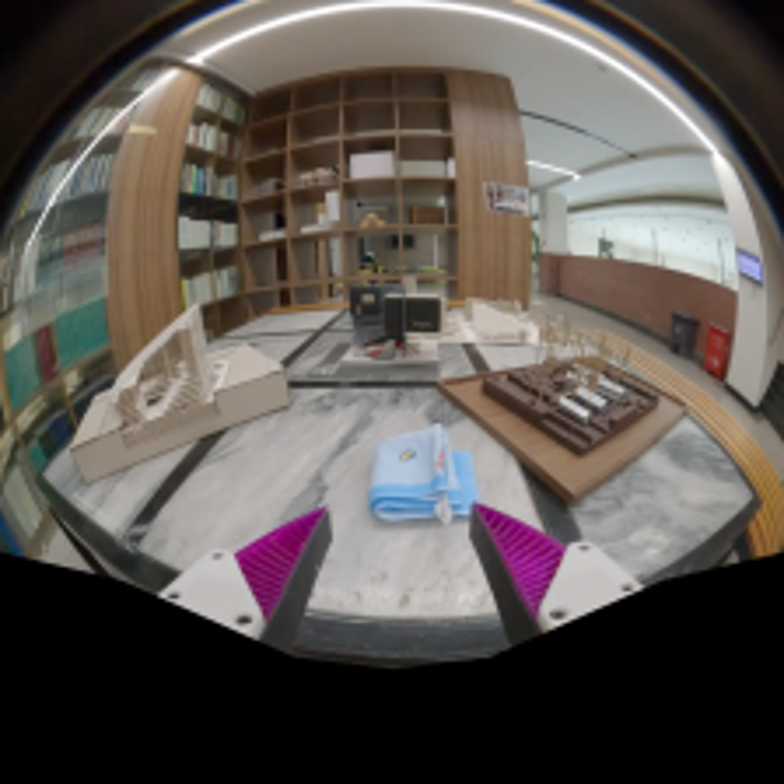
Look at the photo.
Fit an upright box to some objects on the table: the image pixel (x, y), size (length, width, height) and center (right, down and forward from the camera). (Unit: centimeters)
1. folded blue towel: [418, 474]; [13.9, 11.8, 6.5]; [4.4, 11.1, 38.7] cm

